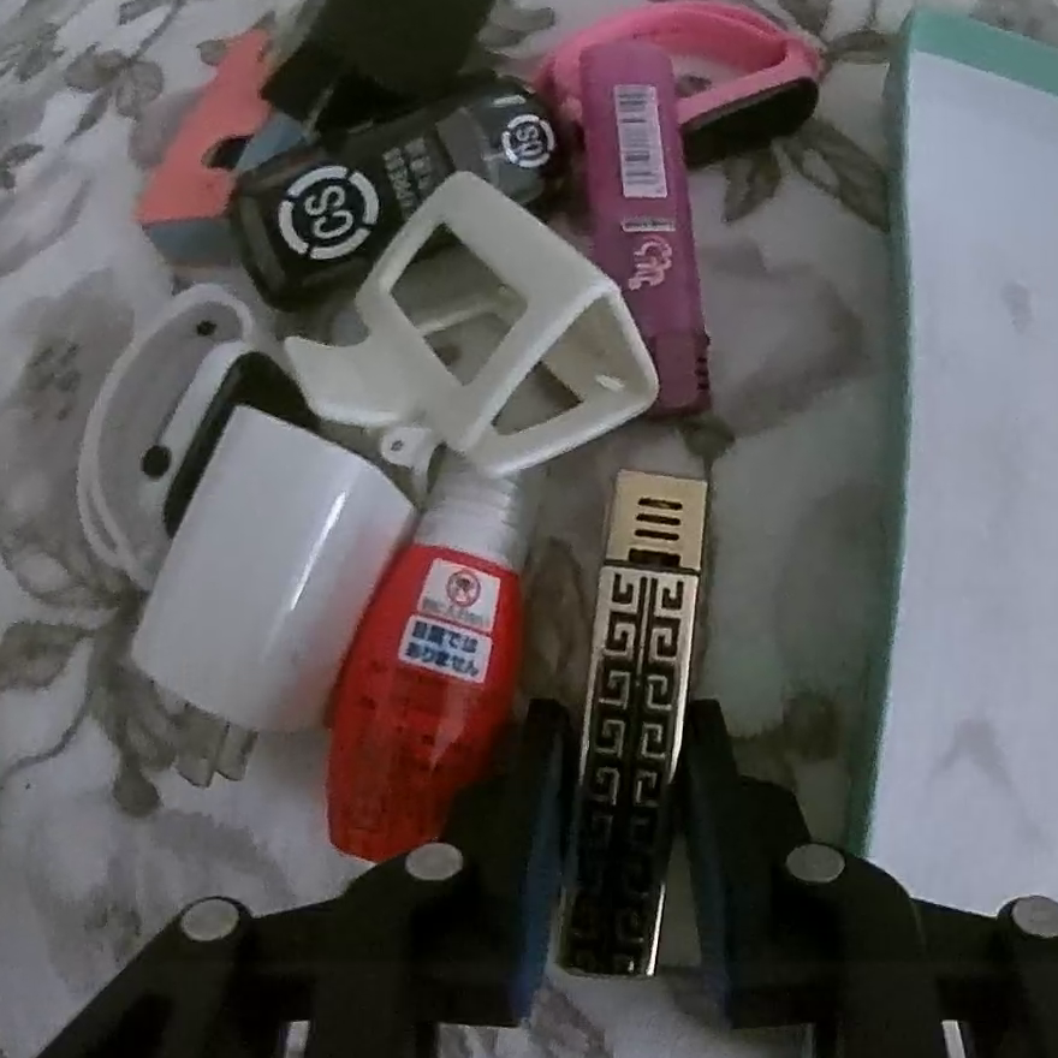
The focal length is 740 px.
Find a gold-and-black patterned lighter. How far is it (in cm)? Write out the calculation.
Location: (655, 532)
Edges: (584, 719), (681, 729)
Size in pixels = √((681 − 584)² + (729 − 719)²) = 98 px
True size ≈ 1.5 cm
Depth = focal length × true size ÷ size in pixels = 740 × 1.5 ÷ 98 = 11.3 cm
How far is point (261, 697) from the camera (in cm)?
9.2
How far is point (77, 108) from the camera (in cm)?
17.3
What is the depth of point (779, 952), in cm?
6.7
